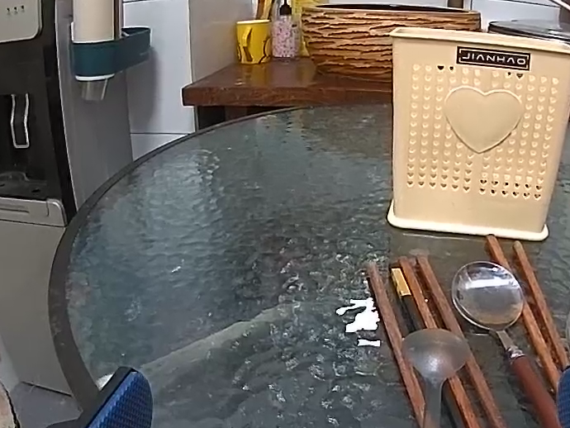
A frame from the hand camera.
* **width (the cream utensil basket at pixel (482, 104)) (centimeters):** 13
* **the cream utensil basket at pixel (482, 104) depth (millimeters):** 354
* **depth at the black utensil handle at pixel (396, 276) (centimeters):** 33
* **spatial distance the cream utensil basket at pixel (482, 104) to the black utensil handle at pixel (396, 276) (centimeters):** 14
